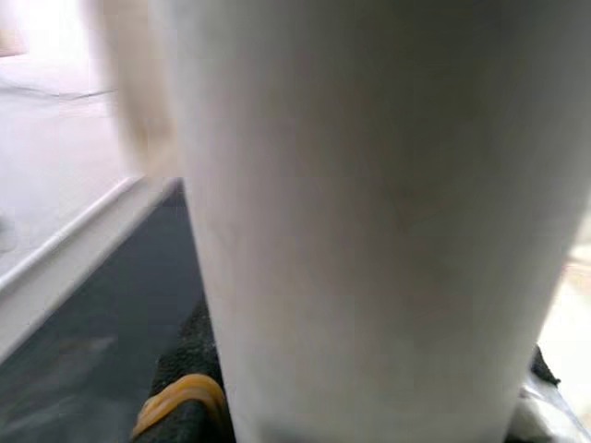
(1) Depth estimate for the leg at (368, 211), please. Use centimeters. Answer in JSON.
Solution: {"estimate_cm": 4.6}
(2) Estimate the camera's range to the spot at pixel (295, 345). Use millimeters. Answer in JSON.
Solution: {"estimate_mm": 58}
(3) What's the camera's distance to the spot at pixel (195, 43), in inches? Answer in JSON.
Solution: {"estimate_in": 1.8}
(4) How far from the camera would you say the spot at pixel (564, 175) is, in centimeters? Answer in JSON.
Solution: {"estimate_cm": 4.5}
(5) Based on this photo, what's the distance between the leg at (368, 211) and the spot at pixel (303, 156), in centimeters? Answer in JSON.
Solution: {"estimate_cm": 1.0}
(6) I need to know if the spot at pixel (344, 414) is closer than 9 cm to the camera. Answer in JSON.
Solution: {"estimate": true}
